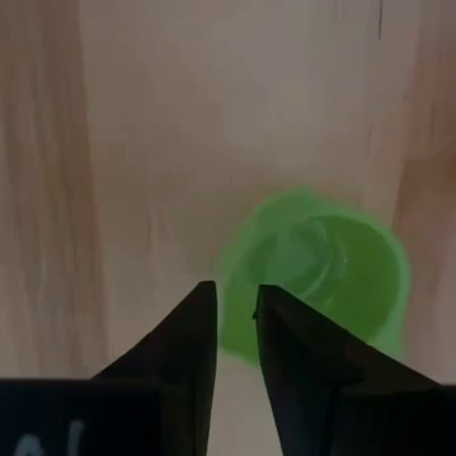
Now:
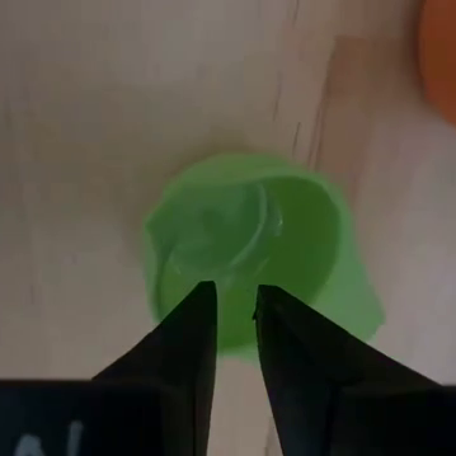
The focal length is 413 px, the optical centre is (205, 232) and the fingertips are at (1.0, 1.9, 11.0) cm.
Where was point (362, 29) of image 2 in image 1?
[428, 151]
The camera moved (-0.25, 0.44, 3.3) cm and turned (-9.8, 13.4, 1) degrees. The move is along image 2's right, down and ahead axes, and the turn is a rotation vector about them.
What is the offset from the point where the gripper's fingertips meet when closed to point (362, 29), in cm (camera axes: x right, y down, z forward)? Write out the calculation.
Same point in image 1: (428, 151)
Lens distortion: small
Corrected for the turn = (428, 151) rotated by (9.8, -13.4, -1) degrees = (321, 82)
Parallax in y = 82 - 29 = 53 px
Pixels from centre = 82 - 232 = -150 px
Depth = (focal length · move down - pixels from centre · move ahead) / parallax = (413 · 0.44 - (-150) · 3.3) / 53 = (181.72 - (-495)) / 53 = 676.72 / 53 = 12.8 cm
Right of the camera = (x - centre x) · depth / focal length = (362 - 205) · 12.8 / 413 = 4.9 cm
Down from the camera = (y - centre y) · depth / focal length = (29 - 232) · 12.8 / 413 = -6.3 cm
From the fingertips = (right, down, depth) - fingertips = (4.9, -6.3, 12.8) - (1.0, 1.9, 11.0) = (3.9, -8.2, 1.8) cm
Between the fingers? no
